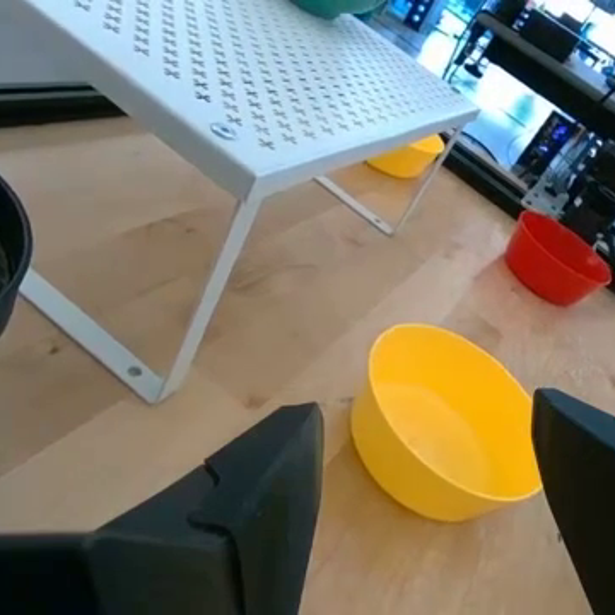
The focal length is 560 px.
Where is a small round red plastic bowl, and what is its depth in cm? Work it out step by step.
Location: (556, 263)
Edge pixels: (513, 235), (594, 289)
Apparent size = sqrt((594 - 513)^2 + (289 - 235)^2) = 97 px
True size ≈ 10.1 cm
Distance = focal length * true size / apparent size = 560 * 10.1 / 97 = 58.3 cm
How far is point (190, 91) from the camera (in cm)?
21.6
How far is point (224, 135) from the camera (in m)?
0.203
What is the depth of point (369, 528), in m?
0.278
